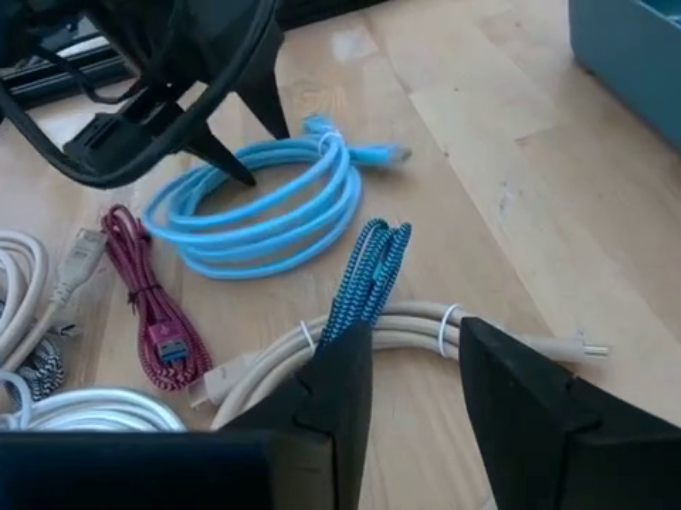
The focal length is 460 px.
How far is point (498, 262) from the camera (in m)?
0.247
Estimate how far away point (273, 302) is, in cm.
26.0
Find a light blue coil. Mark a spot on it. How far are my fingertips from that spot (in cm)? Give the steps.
Where the fingertips would meet: at (414, 336), depth ≈ 10.9 cm
Light blue coil: at (230, 250), depth ≈ 27.3 cm
Forward = object depth - fingertip depth = 27.3 - 10.9 = 16.4 cm
Right of the fingertips ≈ -9.4 cm
Down from the fingertips ≈ -2.3 cm
Distance = sqrt(forward^2 + right^2 + down^2) = sqrt(16.4^2 + (-9.4)^2 + (-2.3)^2) = 19.0 cm
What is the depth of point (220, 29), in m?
0.227
